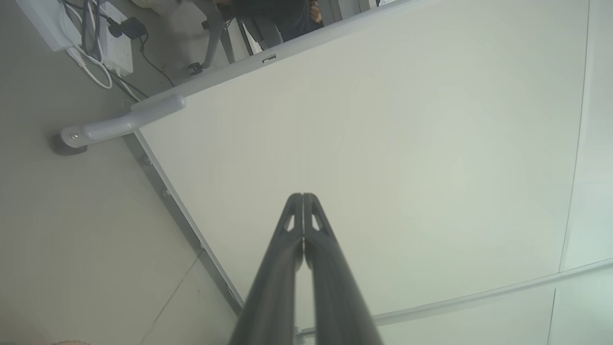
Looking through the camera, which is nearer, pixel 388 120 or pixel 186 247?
pixel 388 120

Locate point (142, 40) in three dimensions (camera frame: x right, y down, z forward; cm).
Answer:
(-64.7, -56.4, 88.3)

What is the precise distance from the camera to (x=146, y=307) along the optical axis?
59.9cm

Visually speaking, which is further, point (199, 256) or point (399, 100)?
point (199, 256)

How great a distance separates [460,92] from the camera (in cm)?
58.3

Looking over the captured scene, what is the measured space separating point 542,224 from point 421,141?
0.524 m

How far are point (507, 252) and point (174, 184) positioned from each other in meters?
1.126

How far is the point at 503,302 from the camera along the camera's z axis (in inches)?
33.69

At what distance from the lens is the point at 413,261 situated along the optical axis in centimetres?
80.8

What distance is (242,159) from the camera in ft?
2.218

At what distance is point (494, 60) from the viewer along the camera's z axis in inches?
21.65

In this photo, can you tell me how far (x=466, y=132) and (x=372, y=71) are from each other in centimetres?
30.8

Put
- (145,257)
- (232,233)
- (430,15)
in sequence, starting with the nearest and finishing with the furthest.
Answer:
(430,15)
(145,257)
(232,233)

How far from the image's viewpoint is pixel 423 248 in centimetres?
78.3

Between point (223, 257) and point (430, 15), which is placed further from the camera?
point (223, 257)

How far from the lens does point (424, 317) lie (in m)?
0.912

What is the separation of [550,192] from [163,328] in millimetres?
1203

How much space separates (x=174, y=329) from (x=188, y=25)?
1559 millimetres

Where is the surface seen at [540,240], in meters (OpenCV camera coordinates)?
(0.791, 0.194, 0.747)

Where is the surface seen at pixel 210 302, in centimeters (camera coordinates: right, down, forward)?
(-35.5, 43.8, 84.6)

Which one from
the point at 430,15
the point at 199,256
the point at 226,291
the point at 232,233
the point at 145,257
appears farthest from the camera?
the point at 226,291

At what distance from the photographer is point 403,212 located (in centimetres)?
72.9

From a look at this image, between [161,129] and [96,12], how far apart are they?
0.445 m
